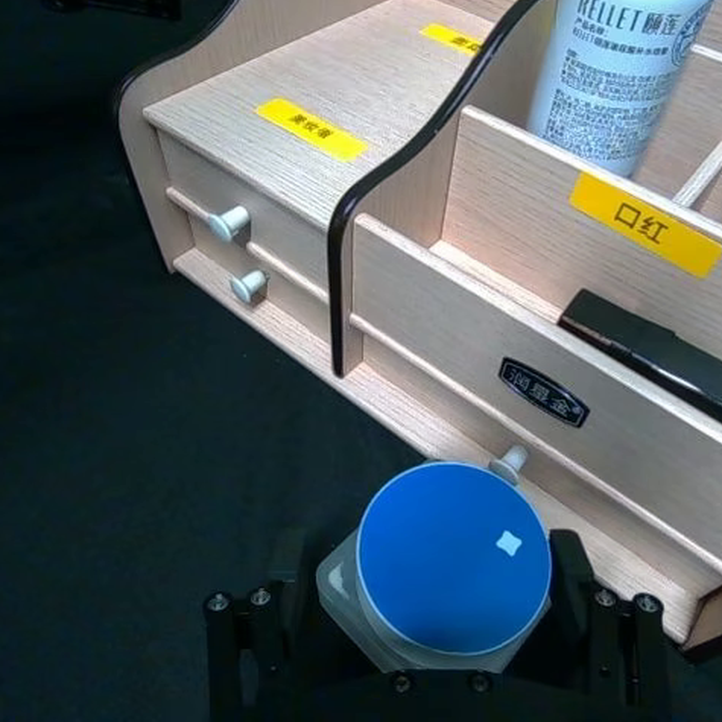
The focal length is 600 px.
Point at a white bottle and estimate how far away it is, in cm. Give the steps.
Location: (619, 44)
Edge pixels: (553, 32), (672, 86)
Apparent size = √((672 − 553)² + (86 − 32)²) = 131 px
True size ≈ 4.0 cm
Depth = focal length × true size ÷ apparent size = 600 × 4.0 ÷ 131 = 18.3 cm
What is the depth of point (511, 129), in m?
0.201
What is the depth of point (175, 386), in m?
0.253
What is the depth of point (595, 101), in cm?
18.5
